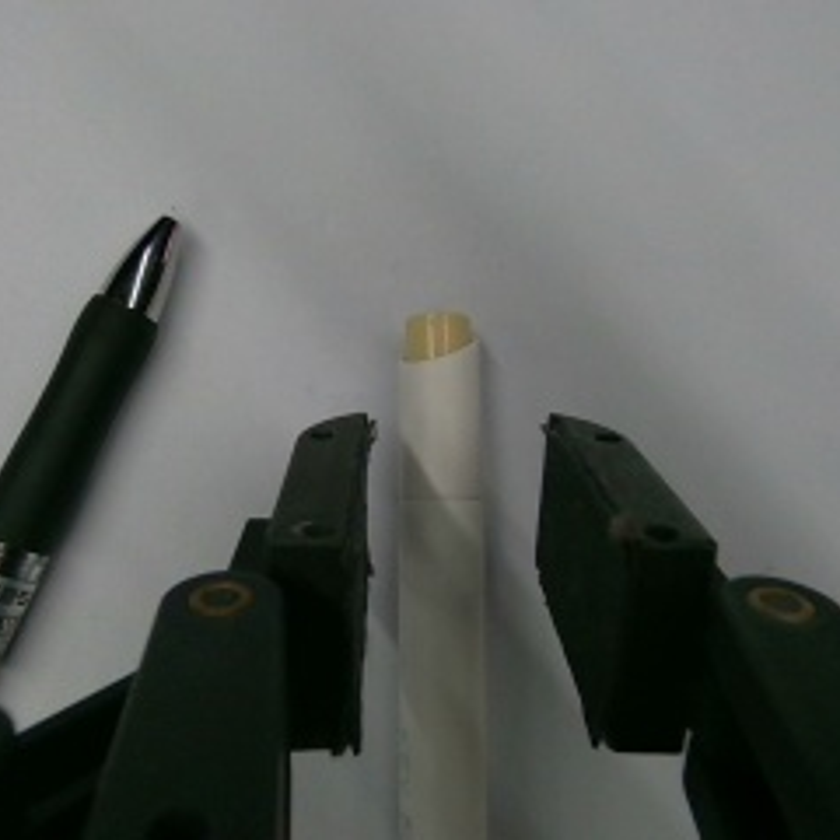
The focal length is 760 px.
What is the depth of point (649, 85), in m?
0.14
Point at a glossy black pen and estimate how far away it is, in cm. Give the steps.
Location: (50, 463)
Opposite edges: (14, 446), (86, 482)
Size in the image = √((86 - 14)² + (482 - 446)²) = 80 px
Physical size ≈ 1.1 cm
Depth = focal length × physical size / size in the image = 760 × 1.1 / 80 = 10.5 cm
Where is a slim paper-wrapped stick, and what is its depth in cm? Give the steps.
Location: (442, 526)
Opposite edges: (397, 575), (484, 575)
Size in the image = 484 - 397 = 87 px
Physical size ≈ 1.1 cm
Depth = focal length × physical size / size in the image = 760 × 1.1 / 87 = 9.6 cm
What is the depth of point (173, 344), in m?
0.12
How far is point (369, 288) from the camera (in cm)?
12.8
